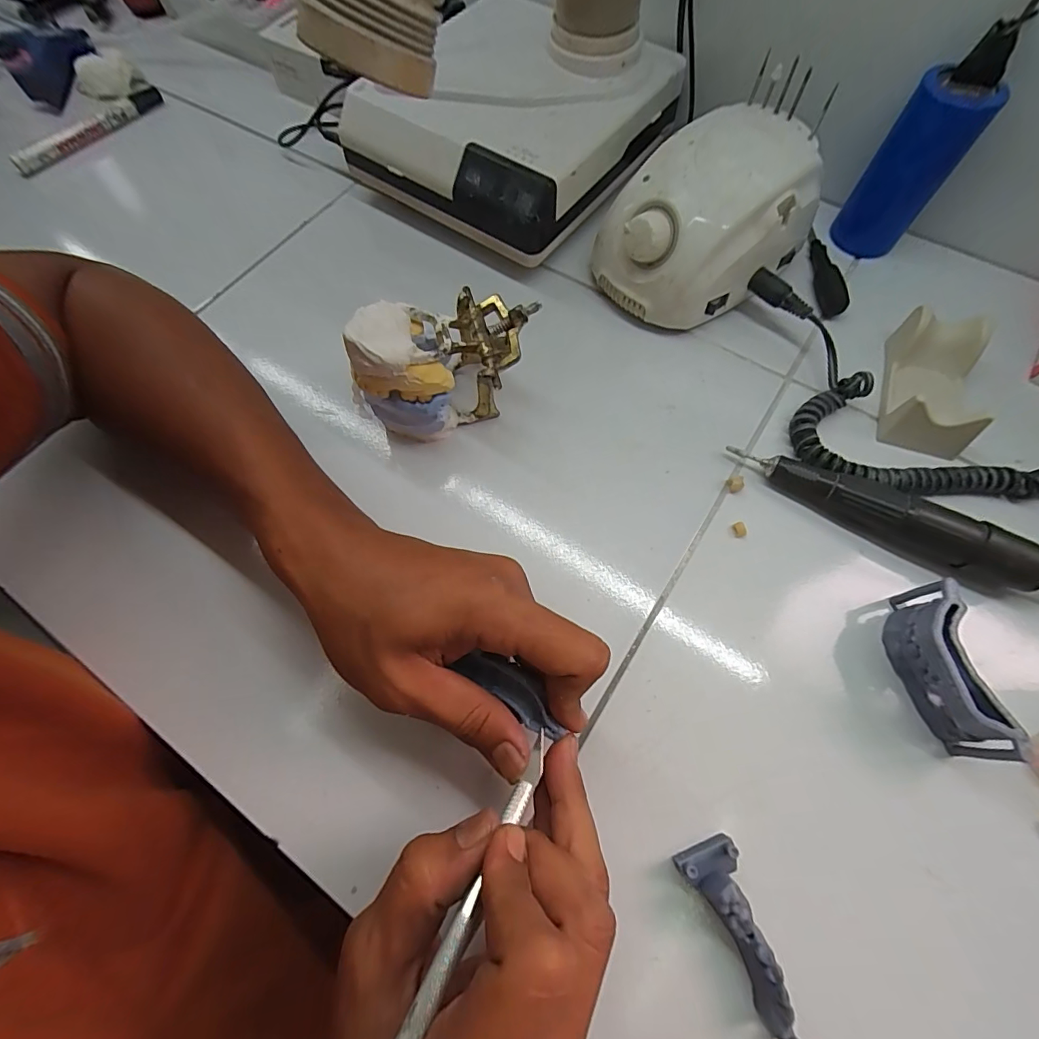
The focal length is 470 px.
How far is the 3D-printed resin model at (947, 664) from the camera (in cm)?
23.4
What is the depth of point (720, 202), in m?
0.29
